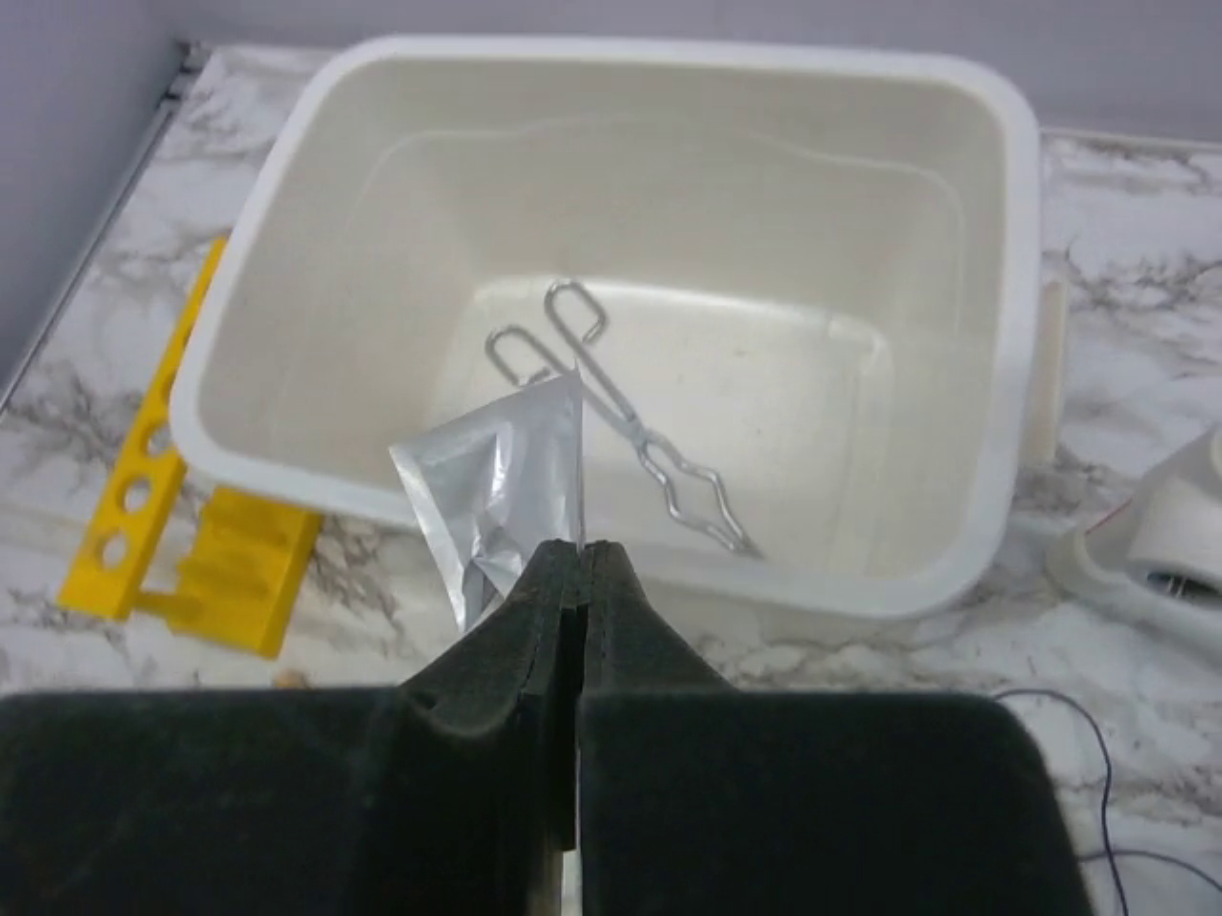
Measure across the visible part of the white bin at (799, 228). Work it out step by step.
Real size ~ 33.2 cm
Edge pixels: (236, 230), (1031, 357)
Apparent size = sqrt((1031 - 236)**2 + (357 - 230)**2) = 805 px
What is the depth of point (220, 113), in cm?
62.2
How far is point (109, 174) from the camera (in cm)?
65.1
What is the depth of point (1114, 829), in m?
0.355
